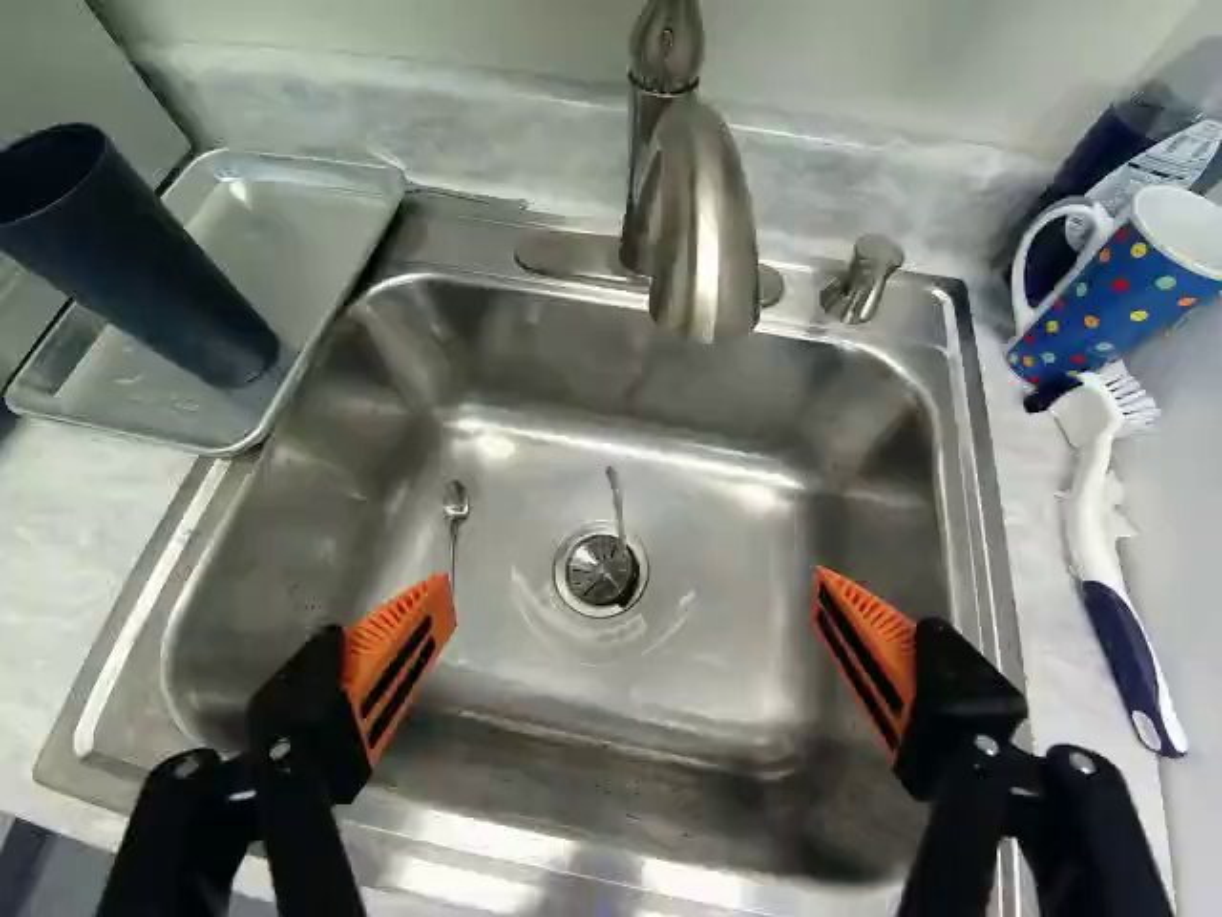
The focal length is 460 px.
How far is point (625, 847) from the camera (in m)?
0.274
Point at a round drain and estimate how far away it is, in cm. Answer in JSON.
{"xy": [600, 577], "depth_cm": 54.8}
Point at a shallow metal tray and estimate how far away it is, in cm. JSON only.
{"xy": [291, 224], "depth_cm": 46.0}
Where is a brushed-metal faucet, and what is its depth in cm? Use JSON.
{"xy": [684, 243], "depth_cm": 20.0}
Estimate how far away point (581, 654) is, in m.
0.513
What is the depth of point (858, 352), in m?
0.424
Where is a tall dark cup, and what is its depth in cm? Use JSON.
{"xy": [128, 268], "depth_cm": 27.2}
